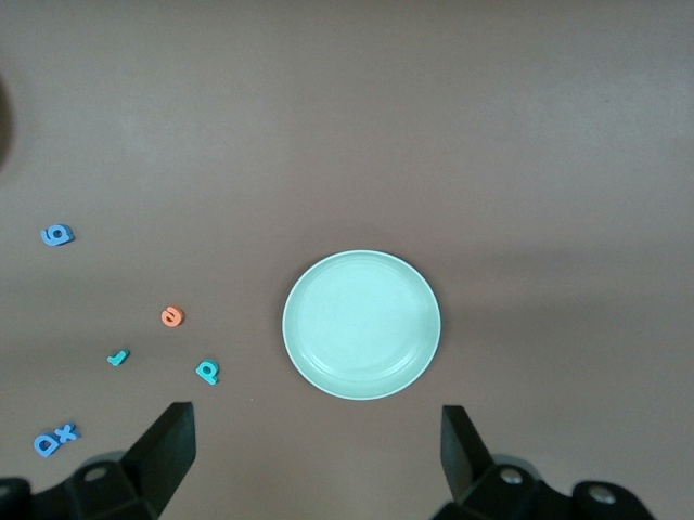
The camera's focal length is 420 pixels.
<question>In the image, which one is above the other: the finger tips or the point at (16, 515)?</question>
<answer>The finger tips.</answer>
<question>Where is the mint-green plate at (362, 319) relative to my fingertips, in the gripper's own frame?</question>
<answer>Right: 3.1 centimeters, then down: 5.9 centimeters, then forward: 37.9 centimeters.</answer>
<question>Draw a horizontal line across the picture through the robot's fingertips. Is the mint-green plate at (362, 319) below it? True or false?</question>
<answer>False.</answer>
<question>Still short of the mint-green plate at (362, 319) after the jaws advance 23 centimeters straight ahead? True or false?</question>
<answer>True.</answer>
